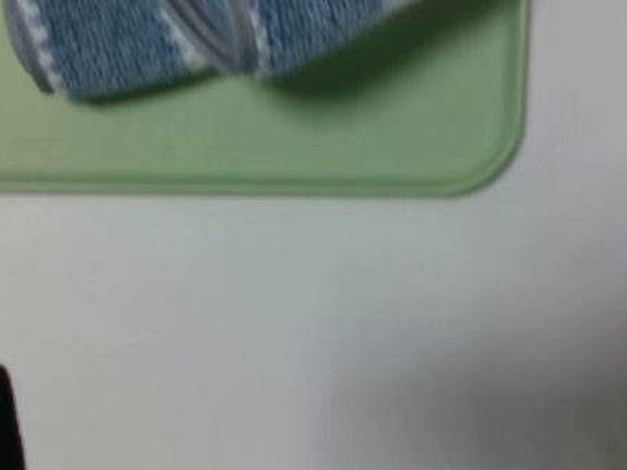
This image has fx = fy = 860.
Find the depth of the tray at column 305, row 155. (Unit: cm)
36.7

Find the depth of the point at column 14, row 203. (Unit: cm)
36.8

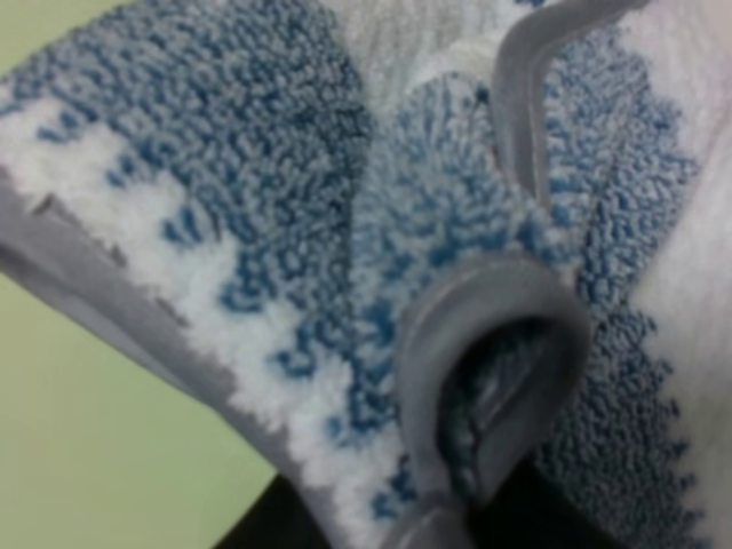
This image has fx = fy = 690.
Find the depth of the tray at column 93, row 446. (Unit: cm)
21.8

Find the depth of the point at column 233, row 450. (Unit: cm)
22.1

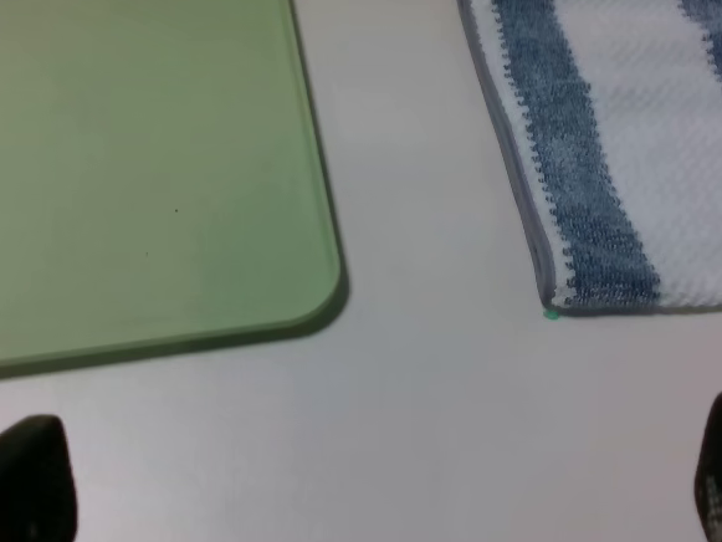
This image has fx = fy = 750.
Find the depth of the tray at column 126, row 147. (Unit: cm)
44.8

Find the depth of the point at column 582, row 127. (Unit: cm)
46.2

